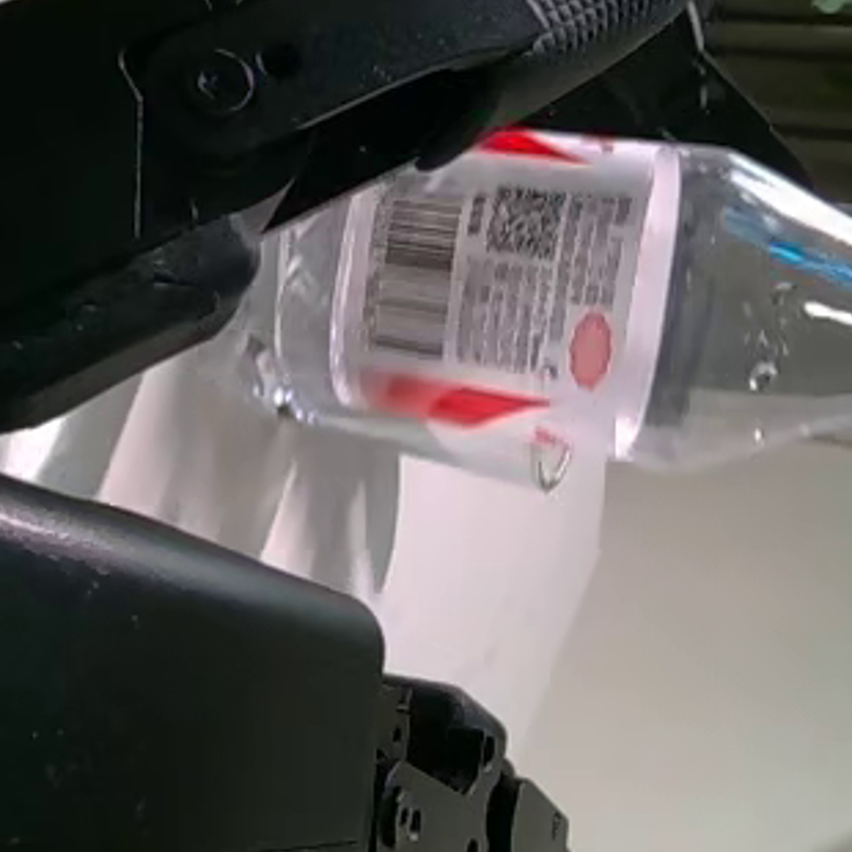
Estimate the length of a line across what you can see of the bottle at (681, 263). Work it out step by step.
Actual size ≈ 4.9 cm
Edges: (662, 468), (692, 148)
Apparent size = √((692 - 662)² + (468 - 148)²) = 321 px
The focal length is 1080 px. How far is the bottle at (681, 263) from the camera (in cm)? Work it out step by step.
Distance = focal length × actual size / apparent size = 1080 × 4.9 / 321 = 16.5 cm
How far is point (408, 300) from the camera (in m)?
0.17
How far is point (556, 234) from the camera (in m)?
0.16
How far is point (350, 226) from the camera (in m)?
0.17
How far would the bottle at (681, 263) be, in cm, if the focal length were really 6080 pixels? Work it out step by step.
Distance = focal length × actual size / apparent size = 6080 × 4.9 / 321 = 92.8 cm
